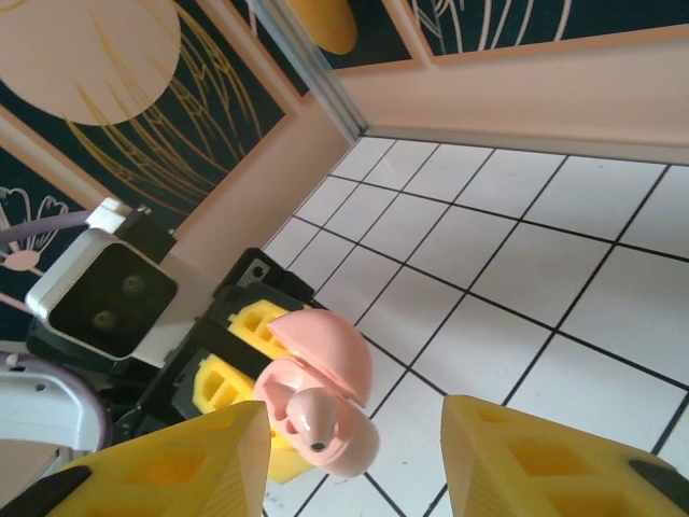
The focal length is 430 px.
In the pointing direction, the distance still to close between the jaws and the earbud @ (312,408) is 0.02 metres.
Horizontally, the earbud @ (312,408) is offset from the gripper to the left.
